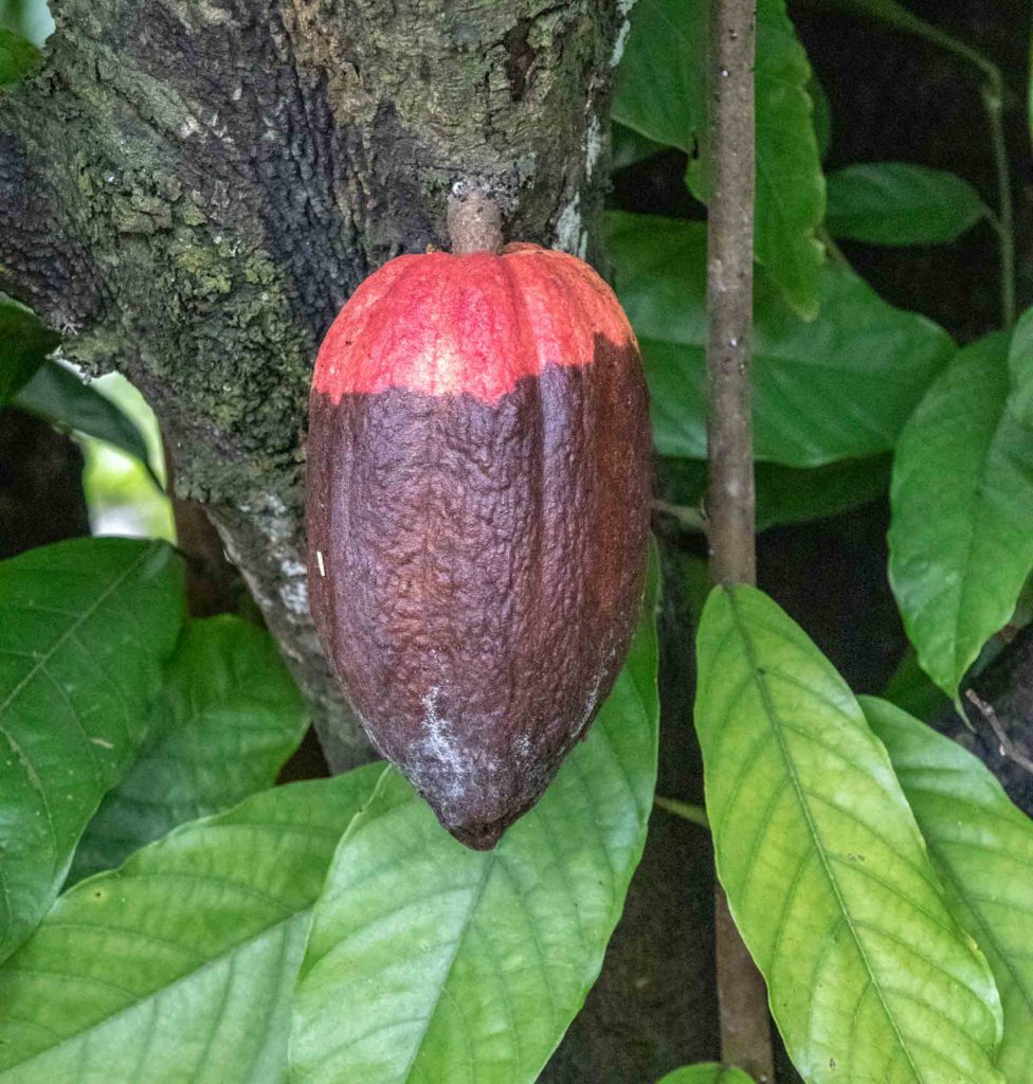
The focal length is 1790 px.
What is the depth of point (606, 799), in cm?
59.0
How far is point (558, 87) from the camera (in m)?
0.514
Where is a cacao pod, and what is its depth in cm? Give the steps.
Pixel: (477, 517)
Opposite edges: (473, 847), (482, 253)
Size in pixels = √((482 - 473)² + (847 - 253)²) = 594 px
Physical size ≈ 16.0 cm
Depth = focal length · physical size / size in pixels = 1790 · 16.0 / 594 = 48.2 cm
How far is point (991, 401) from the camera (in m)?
0.662
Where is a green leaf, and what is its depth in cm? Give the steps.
Pixel: (793, 357)
Opposite edges: (617, 291), (912, 405)
Size in pixels = √((912 - 617)² + (405 - 291)²) = 316 px
Physical size ≈ 12.6 cm
Depth = focal length · physical size / size in pixels = 1790 · 12.6 / 316 = 71.4 cm
